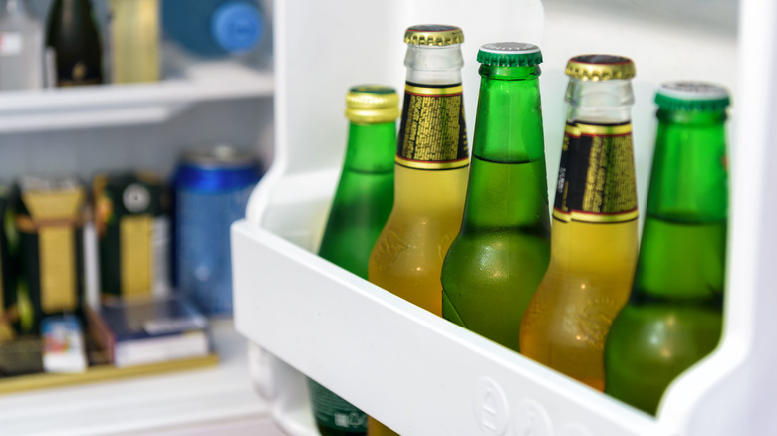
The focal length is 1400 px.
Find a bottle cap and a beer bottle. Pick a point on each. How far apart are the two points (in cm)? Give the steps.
Bottle cap: at (692, 97), depth ≈ 60.4 cm
Beer bottle: at (589, 225), depth ≈ 66.1 cm
Gap in the image plane ≈ 6.7 cm
Depth gap = 66.1 - 60.4 = 5.7 cm
Straight-line distance = √(gap in the image plane² + depth gap²) = √(6.7² + 5.7²) = 8.8 cm
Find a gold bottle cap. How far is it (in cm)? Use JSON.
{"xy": [600, 68], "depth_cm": 63.4}
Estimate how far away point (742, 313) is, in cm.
57.4
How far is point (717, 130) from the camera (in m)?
0.610
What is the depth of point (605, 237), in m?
0.662
